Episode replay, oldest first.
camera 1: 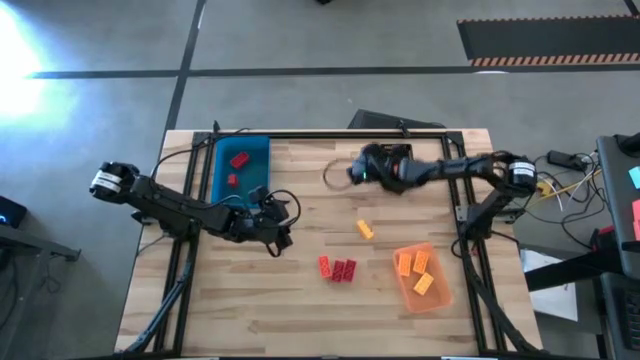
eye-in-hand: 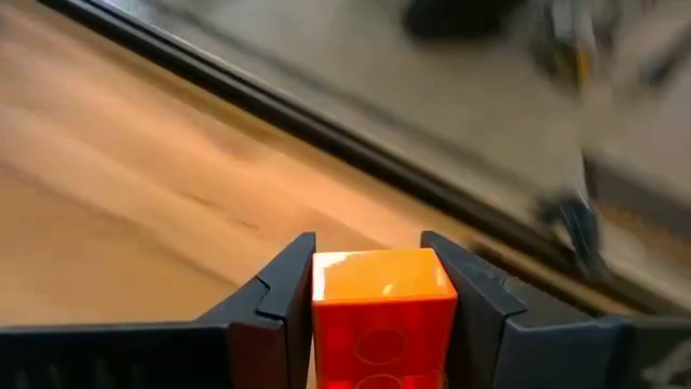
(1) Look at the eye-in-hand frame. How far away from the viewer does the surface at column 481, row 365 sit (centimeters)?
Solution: 7.1 centimetres
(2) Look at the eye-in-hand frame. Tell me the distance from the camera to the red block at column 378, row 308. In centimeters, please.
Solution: 7.2 centimetres
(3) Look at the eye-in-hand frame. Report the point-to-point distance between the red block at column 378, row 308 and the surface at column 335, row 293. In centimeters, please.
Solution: 0.9 centimetres
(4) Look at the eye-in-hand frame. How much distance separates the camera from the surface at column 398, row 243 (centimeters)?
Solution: 26.5 centimetres
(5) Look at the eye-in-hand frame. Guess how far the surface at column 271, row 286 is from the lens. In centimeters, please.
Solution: 7.1 centimetres
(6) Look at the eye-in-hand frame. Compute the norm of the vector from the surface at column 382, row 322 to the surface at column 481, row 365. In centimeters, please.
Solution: 2.1 centimetres
